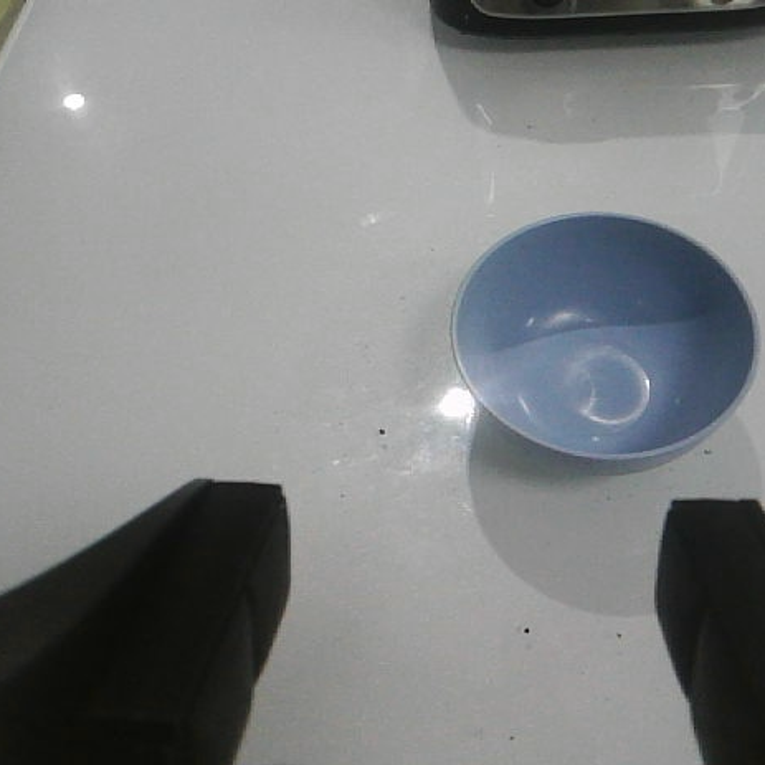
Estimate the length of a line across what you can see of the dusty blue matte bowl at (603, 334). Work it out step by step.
Actual size ≈ 13.4 cm
Edge pixels: (456, 299), (753, 373)
Size in pixels = √((753 − 456)² + (373 − 299)²) = 306 px
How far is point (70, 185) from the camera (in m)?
0.500
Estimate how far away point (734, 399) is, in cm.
33.3
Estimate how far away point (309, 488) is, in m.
0.380
